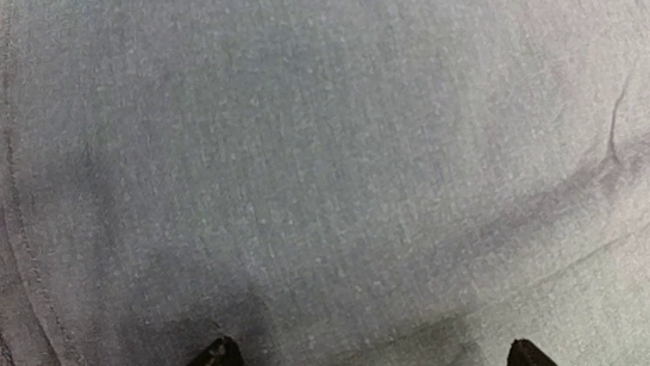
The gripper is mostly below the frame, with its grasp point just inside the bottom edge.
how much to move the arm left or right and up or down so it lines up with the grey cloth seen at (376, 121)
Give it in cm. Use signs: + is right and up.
0.0, 4.8
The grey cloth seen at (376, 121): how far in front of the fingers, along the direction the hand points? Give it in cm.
4.8
